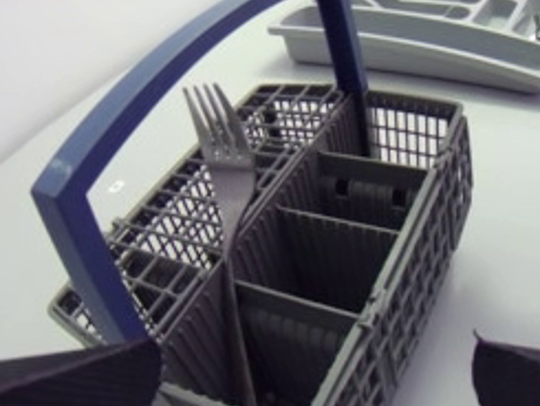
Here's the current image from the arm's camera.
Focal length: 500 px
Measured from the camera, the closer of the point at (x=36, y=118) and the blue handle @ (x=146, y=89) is the blue handle @ (x=146, y=89).
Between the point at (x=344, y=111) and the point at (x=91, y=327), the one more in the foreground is the point at (x=91, y=327).
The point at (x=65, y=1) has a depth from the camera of 26.8 inches.
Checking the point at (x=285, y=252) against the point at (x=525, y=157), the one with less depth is the point at (x=285, y=252).
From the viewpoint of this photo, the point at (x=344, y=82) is 12.2 inches away.
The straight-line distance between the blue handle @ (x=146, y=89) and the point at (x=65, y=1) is 25.7 inches.
